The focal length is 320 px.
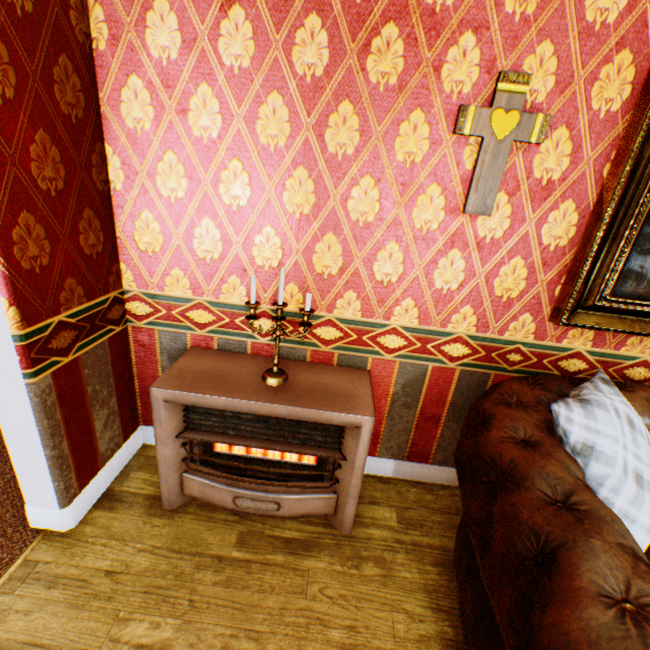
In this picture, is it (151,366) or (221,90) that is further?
(151,366)

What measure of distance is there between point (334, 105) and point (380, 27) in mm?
364

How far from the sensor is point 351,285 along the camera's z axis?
197 centimetres

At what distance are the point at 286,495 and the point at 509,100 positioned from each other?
7.85 ft

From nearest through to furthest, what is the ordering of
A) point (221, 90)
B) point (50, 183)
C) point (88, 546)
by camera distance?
1. point (50, 183)
2. point (221, 90)
3. point (88, 546)

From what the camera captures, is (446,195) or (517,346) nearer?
(446,195)

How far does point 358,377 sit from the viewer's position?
6.75 feet

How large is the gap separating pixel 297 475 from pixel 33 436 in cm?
140

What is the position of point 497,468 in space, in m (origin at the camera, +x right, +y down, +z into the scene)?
(0.71, 0.59, 1.33)

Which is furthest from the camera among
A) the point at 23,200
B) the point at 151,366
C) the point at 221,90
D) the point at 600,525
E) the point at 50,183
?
the point at 151,366

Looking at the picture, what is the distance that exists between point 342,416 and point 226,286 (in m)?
1.05

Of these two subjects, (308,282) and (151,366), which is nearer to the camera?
(308,282)

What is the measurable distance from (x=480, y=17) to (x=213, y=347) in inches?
87.9

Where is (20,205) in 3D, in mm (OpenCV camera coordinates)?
(-1254, -492, 1340)

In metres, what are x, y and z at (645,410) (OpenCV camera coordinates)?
(1.80, 0.48, 1.82)

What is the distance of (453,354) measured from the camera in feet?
6.87

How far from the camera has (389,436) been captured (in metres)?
2.37

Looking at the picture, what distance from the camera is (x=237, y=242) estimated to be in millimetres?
1910

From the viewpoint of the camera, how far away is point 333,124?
5.43 ft

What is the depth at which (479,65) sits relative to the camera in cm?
153

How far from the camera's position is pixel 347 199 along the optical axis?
179 cm

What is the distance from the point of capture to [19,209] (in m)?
1.34

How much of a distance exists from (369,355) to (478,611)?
1.33m
